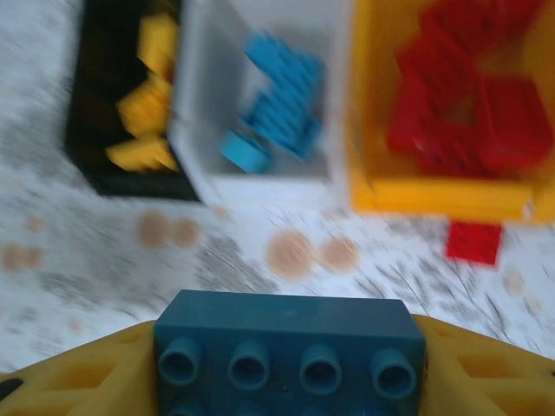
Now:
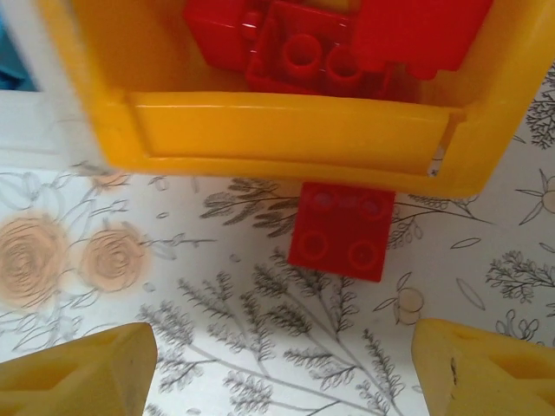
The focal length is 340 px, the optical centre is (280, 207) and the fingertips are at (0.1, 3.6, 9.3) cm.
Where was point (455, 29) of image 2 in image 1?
[536, 145]
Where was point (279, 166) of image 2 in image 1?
[440, 210]
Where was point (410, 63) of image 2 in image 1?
[515, 164]
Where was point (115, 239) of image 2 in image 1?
[338, 245]
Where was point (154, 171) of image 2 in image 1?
[374, 211]
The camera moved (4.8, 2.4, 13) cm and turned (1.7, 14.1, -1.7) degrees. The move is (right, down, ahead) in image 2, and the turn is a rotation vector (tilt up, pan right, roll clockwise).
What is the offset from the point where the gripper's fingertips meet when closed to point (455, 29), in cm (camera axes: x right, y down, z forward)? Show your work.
Same point in image 1: (536, 145)
Lens distortion: small
Without the rotation = (536, 145) rotated by (-1.7, -14.1, 1.7) degrees = (424, 168)
Shift in y = 168 − 29 = 139 px
Pixels from centre = 168 − 207 = -39 px
Depth = (focal length × move down − pixels from centre × move ahead) / shift = (340 × 2.4 − (-39) × 13) / 139 = (816 − (-507)) / 139 = 1323 / 139 = 9.5 cm
Right of the camera ≈ 5.0 cm
Down from the camera ≈ -5.1 cm
Offset = (right, down, depth) − fingertips = (5.0, -5.1, 9.5) − (0.1, 3.6, 9.3) = (4.9, -8.7, 0.2) cm
Between the fingers? no
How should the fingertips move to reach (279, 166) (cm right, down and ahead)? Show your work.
Same point in image 1: (440, 210)
Lens distortion: small
Without the rotation = (440, 210) rotated by (-1.7, -14.1, 1.7) degrees = (347, 223)
Shift in x = 347 − 279 = 68 px
Pixels from centre = 347 − 280 = 67 px
Depth = (focal length × move right − pixels from centre × move ahead) / shift = (340 × 4.8 − 67 × 13) / 68 = (1632 − 871) / 68 = 761 / 68 = 11.2 cm
Right of the camera = (x − centre x) × depth / focal length = (279 − 280) × 11.2 / 340 = 0.0 cm
Down from the camera = (y − centre y) × depth / focal length = (166 − 207) × 11.2 / 340 = -1.4 cm
Offset = (right, down, depth) − fingertips = (0.0, -1.4, 11.2) − (0.1, 3.6, 9.3) = (-0.1, -5.0, 1.9) cm
Between the fingers? no
